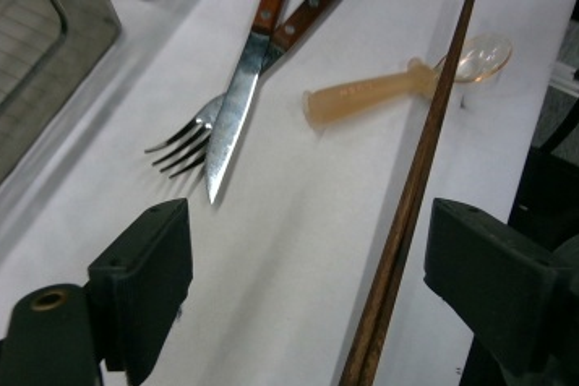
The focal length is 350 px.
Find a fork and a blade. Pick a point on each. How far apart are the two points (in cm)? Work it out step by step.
Fork: pixel (291, 30), depth ≈ 20.7 cm
Blade: pixel (231, 117), depth ≈ 19.1 cm
Offset across the image ≈ 6.5 cm
Depth offset = 20.7 - 19.1 = 1.6 cm
Straight-line distance = √(offset across the image² + depth offset²) = √(6.5² + 1.6²) = 6.7 cm
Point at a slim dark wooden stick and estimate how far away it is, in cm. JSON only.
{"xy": [367, 362], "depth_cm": 16.4}
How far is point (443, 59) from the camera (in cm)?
21.8
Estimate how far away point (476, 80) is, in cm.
21.8
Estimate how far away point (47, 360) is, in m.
0.050
